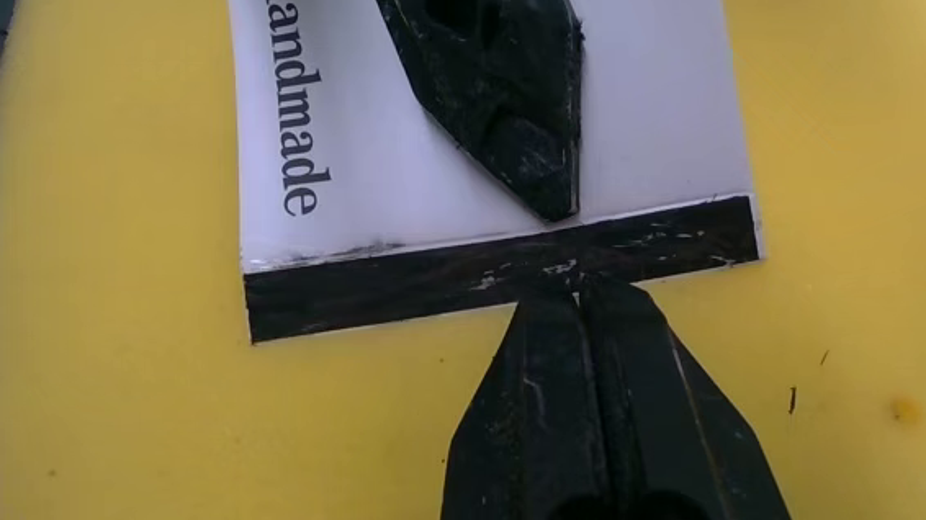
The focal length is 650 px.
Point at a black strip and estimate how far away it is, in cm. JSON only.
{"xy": [354, 293], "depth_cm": 10.4}
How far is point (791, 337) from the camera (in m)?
0.101
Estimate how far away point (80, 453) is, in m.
0.098
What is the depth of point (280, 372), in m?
0.102
